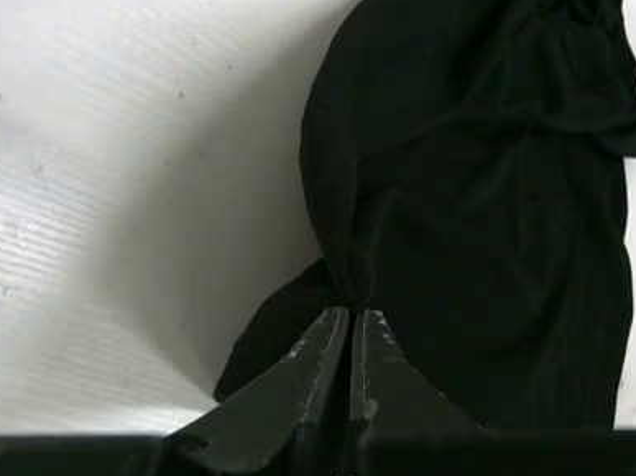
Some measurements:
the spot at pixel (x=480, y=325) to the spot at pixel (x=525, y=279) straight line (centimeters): 5
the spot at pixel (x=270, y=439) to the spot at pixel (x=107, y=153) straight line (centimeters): 19
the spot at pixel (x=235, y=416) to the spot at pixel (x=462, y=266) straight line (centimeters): 28
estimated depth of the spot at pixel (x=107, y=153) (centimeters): 24
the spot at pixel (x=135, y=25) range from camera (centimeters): 25
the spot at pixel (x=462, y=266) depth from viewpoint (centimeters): 35
